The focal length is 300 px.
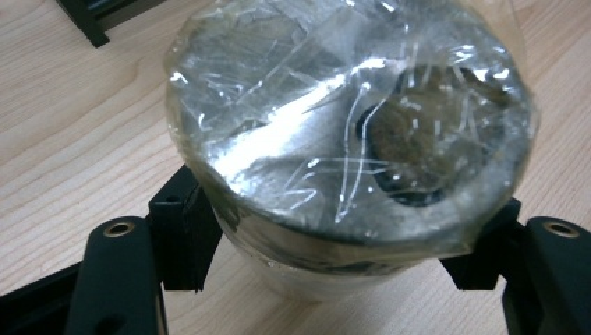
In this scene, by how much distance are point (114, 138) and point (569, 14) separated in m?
0.350

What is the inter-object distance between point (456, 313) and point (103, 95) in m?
0.230

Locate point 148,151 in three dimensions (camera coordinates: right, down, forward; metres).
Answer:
(-0.084, -0.009, 0.172)

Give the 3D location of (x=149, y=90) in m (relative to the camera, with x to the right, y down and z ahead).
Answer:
(-0.092, -0.049, 0.190)

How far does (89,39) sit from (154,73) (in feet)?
0.157

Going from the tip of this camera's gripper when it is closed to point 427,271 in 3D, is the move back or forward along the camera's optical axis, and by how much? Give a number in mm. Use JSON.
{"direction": "forward", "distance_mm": 39}

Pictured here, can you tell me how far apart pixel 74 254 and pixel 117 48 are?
0.444 feet

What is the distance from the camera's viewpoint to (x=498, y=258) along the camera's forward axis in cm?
7.6

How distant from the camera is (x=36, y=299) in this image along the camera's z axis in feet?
0.203

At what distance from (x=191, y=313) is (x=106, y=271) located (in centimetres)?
9.8

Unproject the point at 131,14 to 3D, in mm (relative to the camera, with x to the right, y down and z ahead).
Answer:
(-117, -110, 215)

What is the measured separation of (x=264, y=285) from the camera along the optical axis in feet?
0.484

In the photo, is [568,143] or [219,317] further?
[568,143]

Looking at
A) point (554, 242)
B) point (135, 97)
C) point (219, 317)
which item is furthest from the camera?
point (135, 97)

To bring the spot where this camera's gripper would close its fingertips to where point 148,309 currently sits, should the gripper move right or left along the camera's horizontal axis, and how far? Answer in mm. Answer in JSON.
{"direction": "left", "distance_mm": 34}

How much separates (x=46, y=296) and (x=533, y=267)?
100 millimetres

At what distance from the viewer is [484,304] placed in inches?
5.76

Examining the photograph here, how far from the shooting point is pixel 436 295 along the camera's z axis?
148 mm

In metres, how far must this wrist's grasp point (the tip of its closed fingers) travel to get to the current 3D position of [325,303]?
0.065

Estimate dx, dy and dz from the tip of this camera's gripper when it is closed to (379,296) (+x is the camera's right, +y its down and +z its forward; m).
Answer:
(0.032, 0.055, 0.033)

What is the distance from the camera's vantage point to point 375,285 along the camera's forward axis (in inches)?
5.74

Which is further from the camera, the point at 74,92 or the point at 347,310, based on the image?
the point at 74,92

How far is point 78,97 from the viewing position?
18.4 cm

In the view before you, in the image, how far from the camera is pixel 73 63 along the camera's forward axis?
195 millimetres

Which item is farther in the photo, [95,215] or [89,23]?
[89,23]

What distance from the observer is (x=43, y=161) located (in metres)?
0.165

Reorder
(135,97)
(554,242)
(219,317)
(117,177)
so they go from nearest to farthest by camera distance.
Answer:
(554,242) < (219,317) < (117,177) < (135,97)
